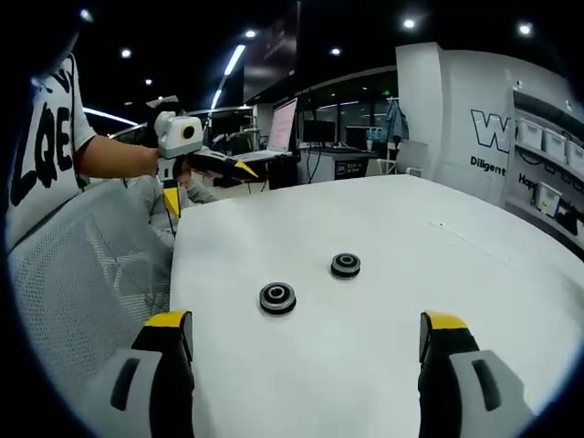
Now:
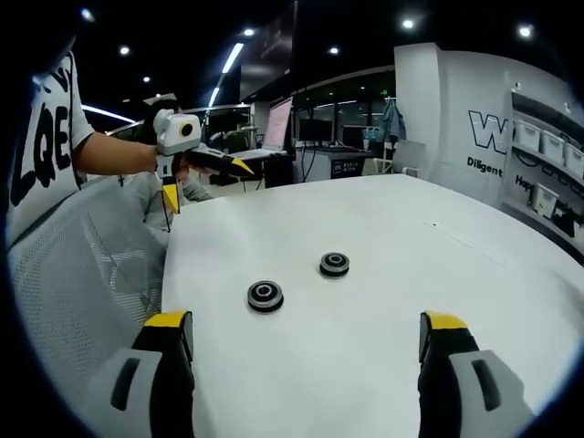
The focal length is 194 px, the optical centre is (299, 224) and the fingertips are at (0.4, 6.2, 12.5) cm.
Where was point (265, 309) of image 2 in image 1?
[278, 311]
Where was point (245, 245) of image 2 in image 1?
[252, 247]
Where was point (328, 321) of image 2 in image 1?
[340, 322]
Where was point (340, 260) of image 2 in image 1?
[351, 261]
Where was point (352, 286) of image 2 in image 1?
[363, 287]
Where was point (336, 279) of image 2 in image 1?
[347, 280]
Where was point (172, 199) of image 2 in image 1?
[172, 203]
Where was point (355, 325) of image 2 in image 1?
[367, 325]
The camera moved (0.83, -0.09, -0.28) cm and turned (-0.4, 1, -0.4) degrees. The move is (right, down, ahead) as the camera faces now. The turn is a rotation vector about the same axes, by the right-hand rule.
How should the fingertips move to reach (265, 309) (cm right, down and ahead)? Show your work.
In image 1: (278, 311)
Lens distortion: small
Corrected for the turn = (278, 311) rotated by (0.4, -1, 0.4) degrees = (274, 309)
Parallax in x = 274 − 265 = 9 px, too small to triangulate
Depth ≈ 20.1 cm
Right of the camera ≈ -3.8 cm
Down from the camera ≈ 9.5 cm
From the fingertips = (right, down, depth) − fingertips = (-3.8, 9.5, 20.1) − (0.4, 6.2, 12.5) = (-4.2, 3.3, 7.6) cm
Between the fingers? no
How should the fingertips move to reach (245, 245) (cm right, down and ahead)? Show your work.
In image 1: (252, 247)
Lens distortion: small
Corrected for the turn = (252, 247) rotated by (0.4, -1, 0.4) degrees = (248, 245)
Parallax in x = 248 − 245 = 3 px, too small to triangulate
Depth ≈ 33.9 cm
Right of the camera ≈ -9.9 cm
Down from the camera ≈ 3.9 cm
From the fingertips = (right, down, depth) − fingertips = (-9.9, 3.9, 33.9) − (0.4, 6.2, 12.5) = (-10.3, -2.3, 21.4) cm
Between the fingers? no
